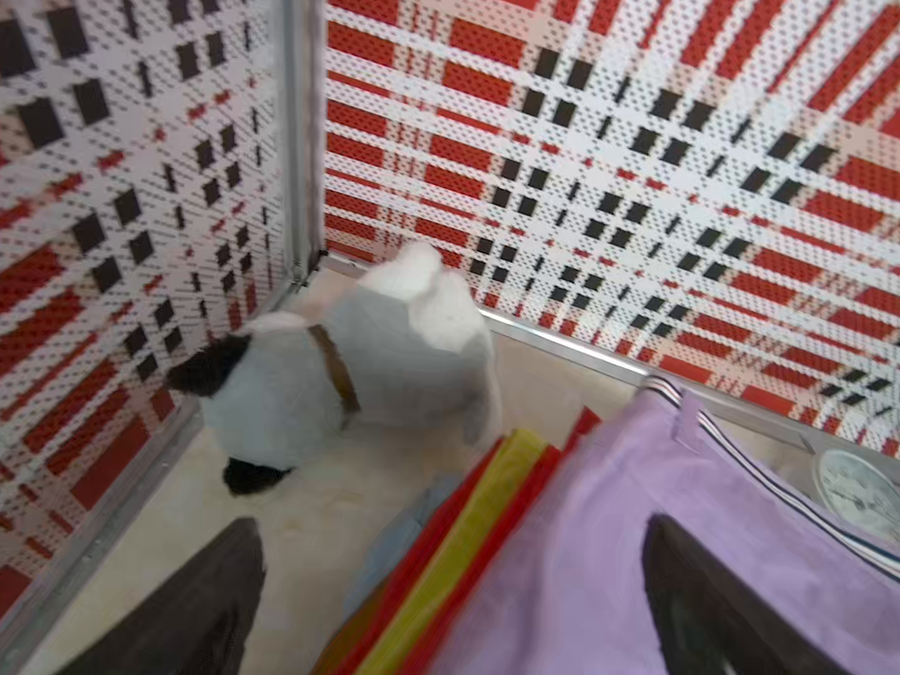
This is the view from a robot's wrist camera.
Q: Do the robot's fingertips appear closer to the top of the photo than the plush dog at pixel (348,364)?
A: no
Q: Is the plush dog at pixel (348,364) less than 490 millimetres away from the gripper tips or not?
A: yes
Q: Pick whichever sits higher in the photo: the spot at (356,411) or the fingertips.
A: the spot at (356,411)
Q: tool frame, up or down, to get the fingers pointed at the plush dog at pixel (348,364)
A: down
